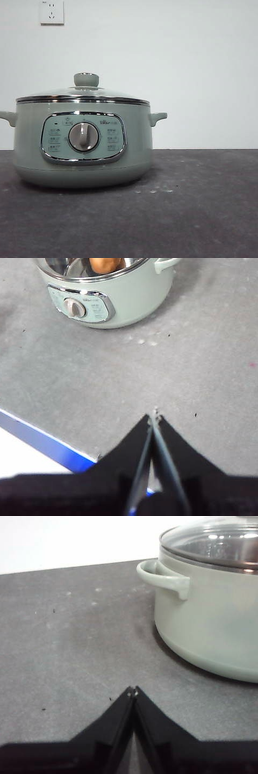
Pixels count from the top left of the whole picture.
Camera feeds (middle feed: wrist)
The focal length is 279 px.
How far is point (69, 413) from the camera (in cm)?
47.0
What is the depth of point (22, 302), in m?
0.61
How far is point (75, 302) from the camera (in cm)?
46.1
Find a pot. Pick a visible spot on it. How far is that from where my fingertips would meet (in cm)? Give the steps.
Where the fingertips would meet: at (155, 420), depth ≈ 13.4 cm
Pot: at (108, 287), depth ≈ 44.1 cm
Forward = object depth - fingertip depth = 44.1 - 13.4 = 30.7 cm
Right of the fingertips ≈ -7.5 cm
Down from the fingertips ≈ -15.0 cm
Total distance = sqrt(forward^2 + right^2 + down^2) = sqrt(30.7^2 + (-7.5)^2 + (-15.0)^2) = 35.0 cm
